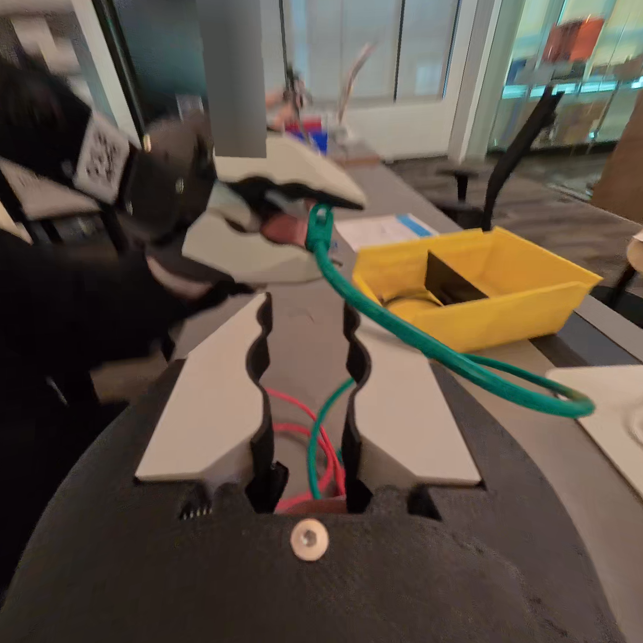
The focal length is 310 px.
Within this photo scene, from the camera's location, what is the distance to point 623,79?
162.34 inches

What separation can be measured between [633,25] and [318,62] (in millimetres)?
3915

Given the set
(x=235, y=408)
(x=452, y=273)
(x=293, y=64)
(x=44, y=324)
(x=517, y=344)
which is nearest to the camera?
(x=235, y=408)

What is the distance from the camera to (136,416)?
72mm

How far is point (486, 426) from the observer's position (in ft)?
0.245

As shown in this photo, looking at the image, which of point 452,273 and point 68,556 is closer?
point 68,556

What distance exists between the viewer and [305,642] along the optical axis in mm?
38

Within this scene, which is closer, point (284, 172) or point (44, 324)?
point (284, 172)

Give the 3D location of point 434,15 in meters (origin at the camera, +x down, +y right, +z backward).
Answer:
(-3.904, 1.427, -4.109)

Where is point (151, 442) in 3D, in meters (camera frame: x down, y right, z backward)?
(0.027, -0.038, -0.066)

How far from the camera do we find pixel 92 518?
0.173ft

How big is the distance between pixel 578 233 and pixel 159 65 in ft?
12.860

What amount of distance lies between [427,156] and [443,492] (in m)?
5.864

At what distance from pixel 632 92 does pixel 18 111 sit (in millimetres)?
6390

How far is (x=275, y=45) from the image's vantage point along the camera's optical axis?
4.112 m

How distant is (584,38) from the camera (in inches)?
154.77

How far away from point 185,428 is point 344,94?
257.9 centimetres

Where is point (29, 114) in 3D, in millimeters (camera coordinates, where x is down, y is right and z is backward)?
(-88, -124, -128)

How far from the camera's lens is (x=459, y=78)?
4504mm

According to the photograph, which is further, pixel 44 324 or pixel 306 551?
pixel 44 324

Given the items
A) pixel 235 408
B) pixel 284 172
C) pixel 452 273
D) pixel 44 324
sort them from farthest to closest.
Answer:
1. pixel 452 273
2. pixel 44 324
3. pixel 284 172
4. pixel 235 408

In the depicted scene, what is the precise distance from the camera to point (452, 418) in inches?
3.00

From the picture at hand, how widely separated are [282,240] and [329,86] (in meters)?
5.321
